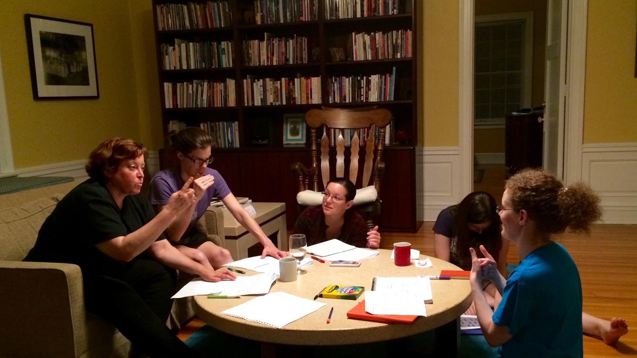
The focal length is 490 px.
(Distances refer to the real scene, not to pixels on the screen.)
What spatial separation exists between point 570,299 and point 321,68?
125 inches

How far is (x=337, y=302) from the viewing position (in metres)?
1.54

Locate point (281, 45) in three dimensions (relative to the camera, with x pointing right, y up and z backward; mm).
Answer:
(-320, 1151, -4215)

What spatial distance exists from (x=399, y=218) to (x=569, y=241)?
4.25ft

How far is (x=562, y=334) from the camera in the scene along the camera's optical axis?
1300mm

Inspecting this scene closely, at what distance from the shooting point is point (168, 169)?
8.20ft

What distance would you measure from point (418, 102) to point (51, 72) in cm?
297

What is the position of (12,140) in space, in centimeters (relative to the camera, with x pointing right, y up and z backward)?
(-216, 27, -347)

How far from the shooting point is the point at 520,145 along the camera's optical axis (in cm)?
601

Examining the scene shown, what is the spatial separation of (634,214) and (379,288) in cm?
353

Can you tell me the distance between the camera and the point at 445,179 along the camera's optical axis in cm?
438

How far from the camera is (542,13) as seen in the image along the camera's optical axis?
7359 millimetres

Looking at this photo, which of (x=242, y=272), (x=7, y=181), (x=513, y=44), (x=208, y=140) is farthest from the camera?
(x=513, y=44)

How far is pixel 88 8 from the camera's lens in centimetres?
414

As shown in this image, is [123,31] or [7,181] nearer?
[7,181]

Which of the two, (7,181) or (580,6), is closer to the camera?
(7,181)

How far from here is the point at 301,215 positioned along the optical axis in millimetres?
2547

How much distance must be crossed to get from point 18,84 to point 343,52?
97.8 inches

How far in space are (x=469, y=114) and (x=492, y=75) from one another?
4045 millimetres

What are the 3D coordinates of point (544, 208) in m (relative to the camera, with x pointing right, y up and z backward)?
(0.60, -0.08, -1.31)

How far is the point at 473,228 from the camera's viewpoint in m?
2.20

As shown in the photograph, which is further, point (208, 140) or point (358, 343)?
point (208, 140)

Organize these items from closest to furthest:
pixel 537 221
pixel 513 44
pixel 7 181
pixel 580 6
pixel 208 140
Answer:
pixel 537 221 → pixel 208 140 → pixel 7 181 → pixel 580 6 → pixel 513 44
